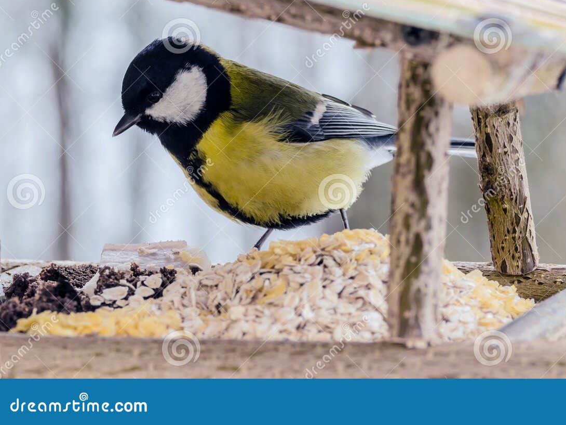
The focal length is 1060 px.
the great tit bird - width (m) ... 0.053
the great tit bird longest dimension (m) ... 0.130
